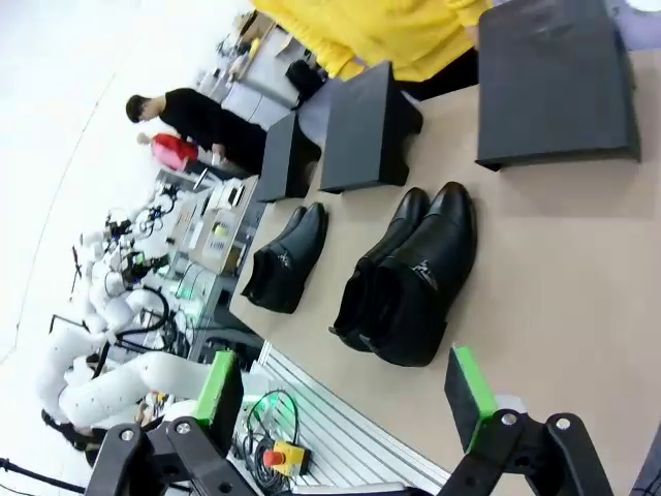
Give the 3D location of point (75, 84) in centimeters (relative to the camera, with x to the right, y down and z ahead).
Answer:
(-333.6, -223.8, 372.3)

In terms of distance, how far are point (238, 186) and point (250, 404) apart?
157.8 centimetres

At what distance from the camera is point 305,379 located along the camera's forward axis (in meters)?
0.959

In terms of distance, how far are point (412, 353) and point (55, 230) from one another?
5.080 meters

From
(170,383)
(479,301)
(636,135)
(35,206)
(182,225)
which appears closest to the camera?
(636,135)

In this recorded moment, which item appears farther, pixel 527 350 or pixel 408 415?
pixel 408 415

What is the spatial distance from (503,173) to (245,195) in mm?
1845

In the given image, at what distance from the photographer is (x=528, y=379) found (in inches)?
14.22

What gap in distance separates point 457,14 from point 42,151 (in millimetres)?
5085

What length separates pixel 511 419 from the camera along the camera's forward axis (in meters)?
0.093

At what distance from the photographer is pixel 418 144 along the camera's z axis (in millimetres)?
681

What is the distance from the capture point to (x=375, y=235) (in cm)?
69.7

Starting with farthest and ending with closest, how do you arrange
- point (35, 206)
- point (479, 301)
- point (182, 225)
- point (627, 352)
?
1. point (35, 206)
2. point (182, 225)
3. point (479, 301)
4. point (627, 352)

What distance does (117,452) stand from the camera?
80mm

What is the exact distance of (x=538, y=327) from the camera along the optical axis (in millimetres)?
376

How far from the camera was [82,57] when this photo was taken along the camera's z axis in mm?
3665

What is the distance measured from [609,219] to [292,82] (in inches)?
157.81

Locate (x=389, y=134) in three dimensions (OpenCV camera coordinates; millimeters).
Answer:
(106, -218, 650)

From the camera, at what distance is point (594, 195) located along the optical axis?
359mm

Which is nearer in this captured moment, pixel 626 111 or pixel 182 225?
pixel 626 111

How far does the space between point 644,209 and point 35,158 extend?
215.68 inches

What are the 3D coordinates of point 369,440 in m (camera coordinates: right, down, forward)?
(0.077, 0.377, 0.699)

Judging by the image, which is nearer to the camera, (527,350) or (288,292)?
(527,350)
